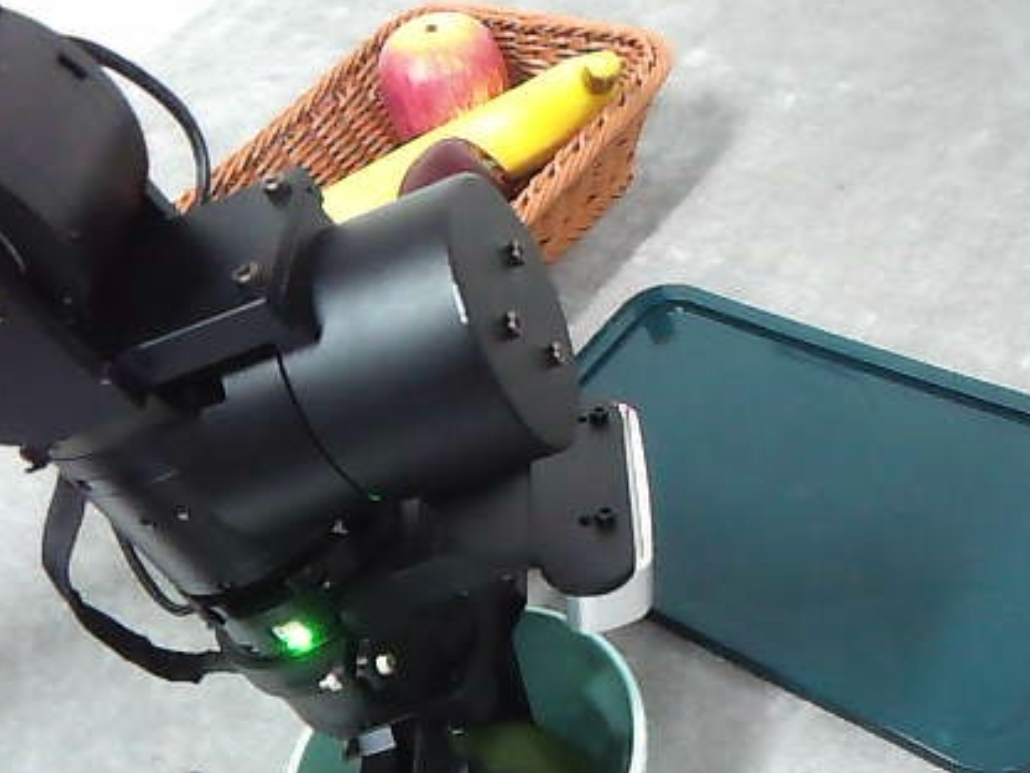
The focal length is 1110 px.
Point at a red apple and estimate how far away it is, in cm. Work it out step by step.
Location: (439, 70)
Endpoints: (381, 95), (494, 38)
Size in the image = sqrt((494 - 381)**2 + (95 - 38)**2) = 127 px
True size ~ 6.9 cm
Distance = focal length * true size / size in the image = 1110 * 6.9 / 127 = 60.3 cm
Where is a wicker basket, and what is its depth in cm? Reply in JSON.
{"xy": [335, 132], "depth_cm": 62.1}
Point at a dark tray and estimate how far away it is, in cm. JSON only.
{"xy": [929, 548], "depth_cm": 42.8}
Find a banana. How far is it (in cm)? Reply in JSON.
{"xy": [521, 127], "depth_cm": 56.3}
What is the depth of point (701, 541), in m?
0.453
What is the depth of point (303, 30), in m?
0.808
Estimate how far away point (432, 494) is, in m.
0.261
